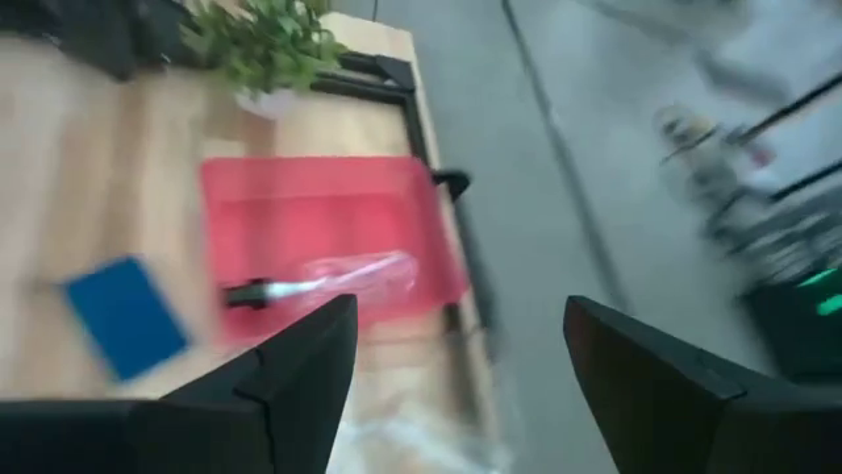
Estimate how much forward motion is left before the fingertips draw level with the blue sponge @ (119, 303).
24.3 cm in the pointing direction.
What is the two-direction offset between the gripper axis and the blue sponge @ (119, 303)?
Move the gripper 28.6 cm to the left and 13.3 cm down.
